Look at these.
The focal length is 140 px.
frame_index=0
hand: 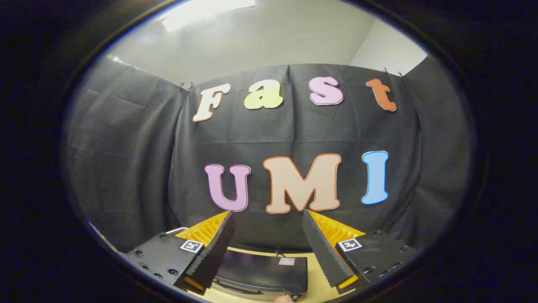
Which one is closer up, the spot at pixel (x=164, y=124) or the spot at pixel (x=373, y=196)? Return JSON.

{"estimate": "spot at pixel (x=373, y=196)"}

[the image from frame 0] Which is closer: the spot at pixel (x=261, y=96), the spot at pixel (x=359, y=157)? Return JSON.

{"estimate": "spot at pixel (x=359, y=157)"}

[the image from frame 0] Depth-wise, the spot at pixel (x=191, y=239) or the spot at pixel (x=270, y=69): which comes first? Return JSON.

{"estimate": "spot at pixel (x=191, y=239)"}

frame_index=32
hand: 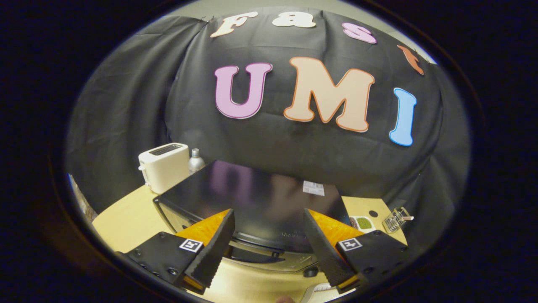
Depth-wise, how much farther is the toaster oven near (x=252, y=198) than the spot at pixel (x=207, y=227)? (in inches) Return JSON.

{"estimate_in": 5}

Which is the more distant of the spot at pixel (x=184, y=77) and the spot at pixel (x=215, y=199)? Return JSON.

{"estimate": "spot at pixel (x=184, y=77)"}

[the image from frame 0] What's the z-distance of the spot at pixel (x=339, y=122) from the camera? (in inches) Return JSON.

{"estimate_in": 24}

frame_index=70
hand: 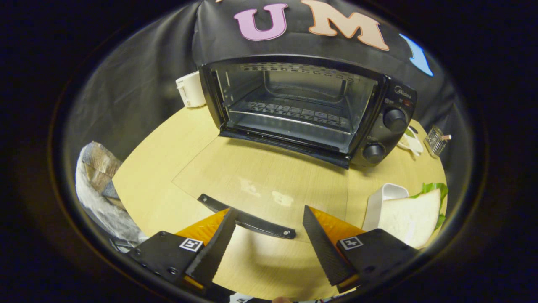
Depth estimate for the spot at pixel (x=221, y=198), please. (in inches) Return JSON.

{"estimate_in": 9}

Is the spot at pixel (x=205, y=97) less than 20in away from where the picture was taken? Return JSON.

{"estimate": true}

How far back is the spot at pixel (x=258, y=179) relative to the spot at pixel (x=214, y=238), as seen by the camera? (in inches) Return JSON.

{"estimate_in": 6}

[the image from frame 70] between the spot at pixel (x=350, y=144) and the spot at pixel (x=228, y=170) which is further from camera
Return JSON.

{"estimate": "spot at pixel (x=228, y=170)"}

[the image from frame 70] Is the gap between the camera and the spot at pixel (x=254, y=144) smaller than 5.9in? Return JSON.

{"estimate": false}

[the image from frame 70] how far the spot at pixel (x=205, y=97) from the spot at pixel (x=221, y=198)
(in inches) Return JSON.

{"estimate_in": 8}

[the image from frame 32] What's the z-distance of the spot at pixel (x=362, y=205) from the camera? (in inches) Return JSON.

{"estimate_in": 19}

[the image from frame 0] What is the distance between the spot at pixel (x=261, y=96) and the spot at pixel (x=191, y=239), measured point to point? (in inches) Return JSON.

{"estimate_in": 31}

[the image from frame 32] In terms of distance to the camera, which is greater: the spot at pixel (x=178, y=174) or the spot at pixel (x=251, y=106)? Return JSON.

{"estimate": "spot at pixel (x=251, y=106)"}

